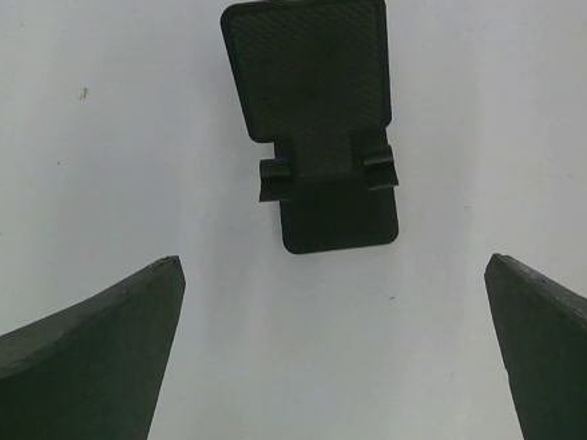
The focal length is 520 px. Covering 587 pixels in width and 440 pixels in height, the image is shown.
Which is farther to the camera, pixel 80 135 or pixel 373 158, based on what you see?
pixel 80 135

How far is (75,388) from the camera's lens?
0.311 feet

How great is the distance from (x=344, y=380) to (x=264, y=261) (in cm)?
8.5

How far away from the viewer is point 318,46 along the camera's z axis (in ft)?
0.708

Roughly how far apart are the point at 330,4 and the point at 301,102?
46 mm

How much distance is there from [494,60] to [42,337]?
0.305 meters

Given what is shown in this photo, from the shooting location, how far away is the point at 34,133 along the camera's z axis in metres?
0.357

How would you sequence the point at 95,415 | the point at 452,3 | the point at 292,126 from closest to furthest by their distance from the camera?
the point at 95,415
the point at 292,126
the point at 452,3

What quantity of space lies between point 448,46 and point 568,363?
0.271 meters

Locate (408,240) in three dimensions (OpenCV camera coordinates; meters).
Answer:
(0.070, 0.012, 0.314)

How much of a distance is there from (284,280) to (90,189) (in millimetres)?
139

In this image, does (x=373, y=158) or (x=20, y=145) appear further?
(x=20, y=145)

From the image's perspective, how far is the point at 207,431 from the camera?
32.0cm

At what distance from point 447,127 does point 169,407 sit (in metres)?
0.240

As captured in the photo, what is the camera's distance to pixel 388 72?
224 millimetres

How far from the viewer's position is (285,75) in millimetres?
226

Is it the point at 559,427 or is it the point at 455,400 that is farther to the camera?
the point at 455,400

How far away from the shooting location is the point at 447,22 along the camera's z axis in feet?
1.061

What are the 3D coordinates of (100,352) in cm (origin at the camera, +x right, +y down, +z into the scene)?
(-3.6, 2.5, 10.4)

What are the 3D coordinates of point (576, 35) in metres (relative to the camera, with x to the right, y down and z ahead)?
(0.180, -0.117, 0.310)

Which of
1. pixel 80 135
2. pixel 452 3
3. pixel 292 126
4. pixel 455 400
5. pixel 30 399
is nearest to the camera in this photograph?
pixel 30 399

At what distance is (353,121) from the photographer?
0.240 meters

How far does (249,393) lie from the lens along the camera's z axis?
31.9 centimetres
